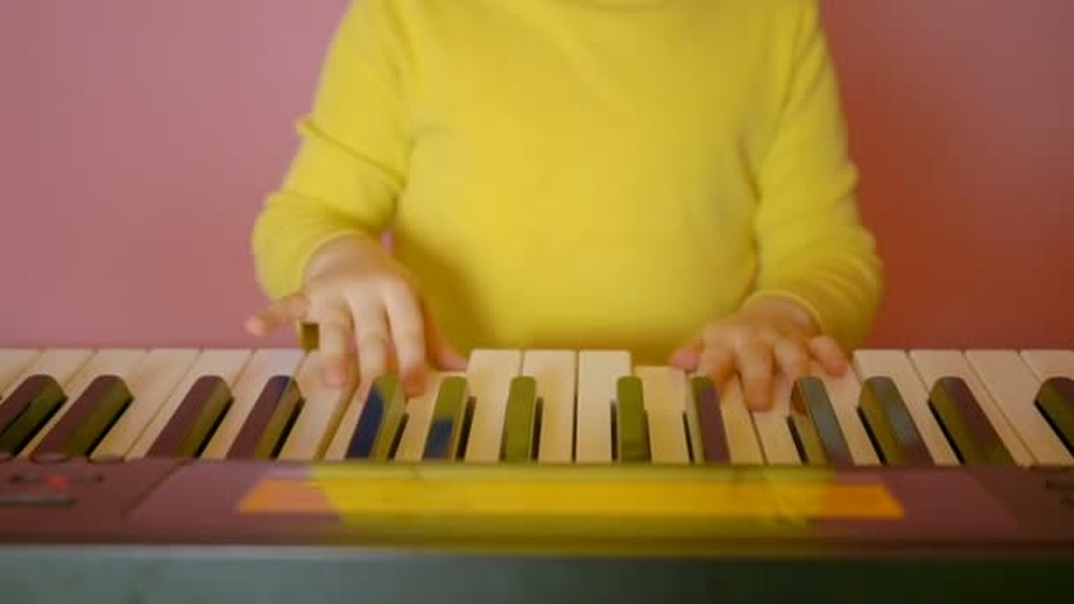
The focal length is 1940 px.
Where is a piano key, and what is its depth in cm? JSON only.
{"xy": [979, 392], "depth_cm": 77.7}
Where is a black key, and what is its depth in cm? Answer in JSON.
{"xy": [87, 419], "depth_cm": 73.8}
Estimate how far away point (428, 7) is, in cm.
100.6
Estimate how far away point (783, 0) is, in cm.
103.5
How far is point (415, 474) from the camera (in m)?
0.673
